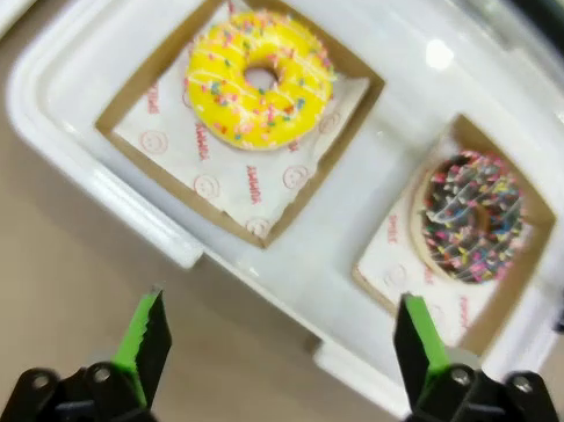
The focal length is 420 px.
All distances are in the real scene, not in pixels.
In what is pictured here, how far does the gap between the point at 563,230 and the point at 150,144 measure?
1.163 ft

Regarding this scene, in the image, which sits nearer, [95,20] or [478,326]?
[95,20]

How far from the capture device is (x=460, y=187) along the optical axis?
0.880ft

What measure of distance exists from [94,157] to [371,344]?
0.229 m

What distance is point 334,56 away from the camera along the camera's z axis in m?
0.271

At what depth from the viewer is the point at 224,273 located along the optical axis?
0.276 meters

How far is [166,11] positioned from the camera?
0.885 ft

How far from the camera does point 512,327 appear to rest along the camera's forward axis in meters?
0.308

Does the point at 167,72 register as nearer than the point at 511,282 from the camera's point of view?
Yes

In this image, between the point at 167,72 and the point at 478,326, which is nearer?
the point at 167,72

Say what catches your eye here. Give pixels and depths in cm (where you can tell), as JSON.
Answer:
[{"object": "yellow sprinkled donut", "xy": [259, 84]}, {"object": "dark sprinkled donut", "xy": [474, 213], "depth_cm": 27.1}]

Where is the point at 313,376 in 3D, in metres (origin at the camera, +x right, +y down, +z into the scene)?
(0.024, 0.119, 0.285)

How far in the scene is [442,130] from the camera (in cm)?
30.4

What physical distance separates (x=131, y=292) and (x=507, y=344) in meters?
0.298

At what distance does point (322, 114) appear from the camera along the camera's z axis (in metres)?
0.262

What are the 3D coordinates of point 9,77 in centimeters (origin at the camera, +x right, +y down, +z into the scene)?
(-20.1, -9.9, 25.3)

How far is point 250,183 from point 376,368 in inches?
6.20

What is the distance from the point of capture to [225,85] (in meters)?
0.243
